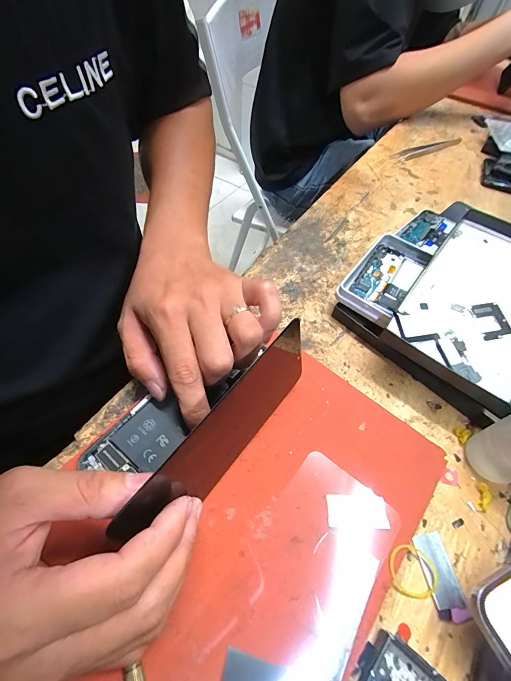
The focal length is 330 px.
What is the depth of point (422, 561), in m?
0.197
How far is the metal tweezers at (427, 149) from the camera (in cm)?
50.8
